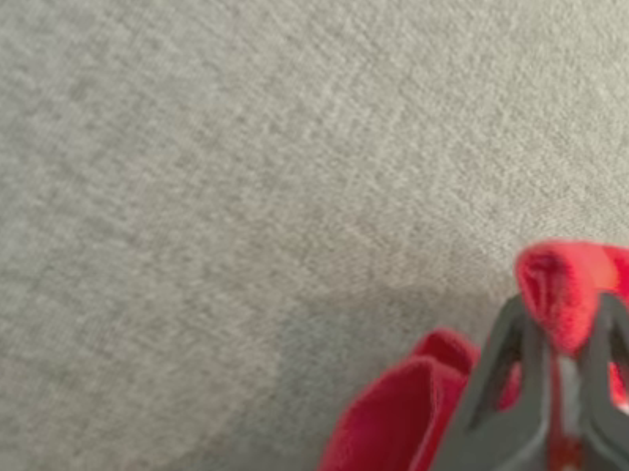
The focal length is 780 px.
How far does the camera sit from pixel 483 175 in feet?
0.470

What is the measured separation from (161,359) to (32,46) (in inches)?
1.60

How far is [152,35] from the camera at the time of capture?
0.111 m

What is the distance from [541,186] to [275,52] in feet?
0.203

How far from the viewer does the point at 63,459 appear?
0.102 m

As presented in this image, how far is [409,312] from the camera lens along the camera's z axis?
13.1cm

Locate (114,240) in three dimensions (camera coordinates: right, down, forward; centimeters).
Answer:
(-2.4, 0.1, 10.6)

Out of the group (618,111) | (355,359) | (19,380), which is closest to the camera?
(19,380)

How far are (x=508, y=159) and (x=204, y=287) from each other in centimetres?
6.6

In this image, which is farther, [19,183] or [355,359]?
[355,359]

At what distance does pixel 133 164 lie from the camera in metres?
0.108

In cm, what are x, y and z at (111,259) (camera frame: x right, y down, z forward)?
(-2.4, 0.3, 10.6)

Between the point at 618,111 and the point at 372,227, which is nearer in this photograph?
the point at 372,227

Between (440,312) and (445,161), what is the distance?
27 millimetres

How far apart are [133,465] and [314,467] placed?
2.7 cm

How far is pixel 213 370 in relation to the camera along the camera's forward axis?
0.112m

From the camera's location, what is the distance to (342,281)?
124 mm

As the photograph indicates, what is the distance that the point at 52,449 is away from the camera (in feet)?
0.334

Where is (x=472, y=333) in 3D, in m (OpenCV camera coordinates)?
(0.028, 0.018, 0.138)

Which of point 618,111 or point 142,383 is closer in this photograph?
point 142,383

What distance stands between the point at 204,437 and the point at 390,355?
32mm

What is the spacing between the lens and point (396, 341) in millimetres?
129

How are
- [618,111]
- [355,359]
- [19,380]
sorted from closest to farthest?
[19,380]
[355,359]
[618,111]
